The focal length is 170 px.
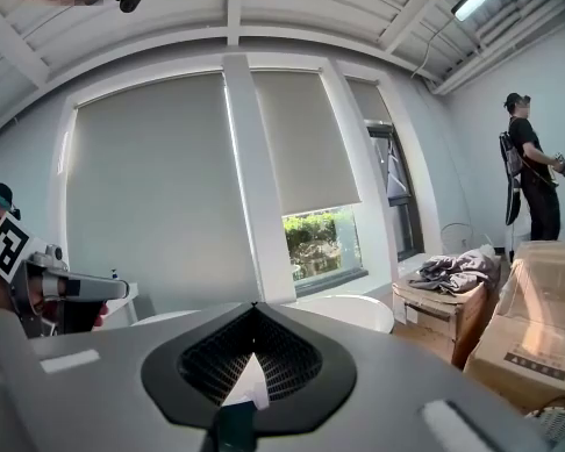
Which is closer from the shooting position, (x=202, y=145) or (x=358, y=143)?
(x=202, y=145)

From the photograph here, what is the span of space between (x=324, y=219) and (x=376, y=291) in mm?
741

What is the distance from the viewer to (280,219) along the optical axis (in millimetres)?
1132

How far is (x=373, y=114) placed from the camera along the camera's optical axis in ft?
5.544

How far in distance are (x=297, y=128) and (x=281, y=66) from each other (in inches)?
28.95

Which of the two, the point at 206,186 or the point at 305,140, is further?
the point at 305,140

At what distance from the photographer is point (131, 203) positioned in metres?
1.009

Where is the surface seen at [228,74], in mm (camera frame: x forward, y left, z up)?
(1118, 402, 1234)

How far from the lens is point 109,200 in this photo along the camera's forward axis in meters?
0.955

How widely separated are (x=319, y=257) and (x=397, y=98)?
6.536 feet

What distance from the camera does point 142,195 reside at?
40.76 inches

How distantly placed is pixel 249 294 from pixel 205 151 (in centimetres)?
111.8

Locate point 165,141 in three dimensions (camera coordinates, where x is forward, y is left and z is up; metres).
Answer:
(1.103, 0.890, 0.666)

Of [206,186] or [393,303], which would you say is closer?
[393,303]

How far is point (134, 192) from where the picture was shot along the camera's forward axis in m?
1.017

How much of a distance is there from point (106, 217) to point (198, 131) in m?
0.988

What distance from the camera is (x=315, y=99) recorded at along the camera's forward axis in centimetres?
146.5

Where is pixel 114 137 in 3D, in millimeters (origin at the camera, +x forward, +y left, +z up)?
(973, 1367, 743)

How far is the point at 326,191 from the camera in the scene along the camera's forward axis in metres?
1.410

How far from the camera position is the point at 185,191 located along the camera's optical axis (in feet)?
3.707

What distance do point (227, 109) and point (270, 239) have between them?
113.0 centimetres
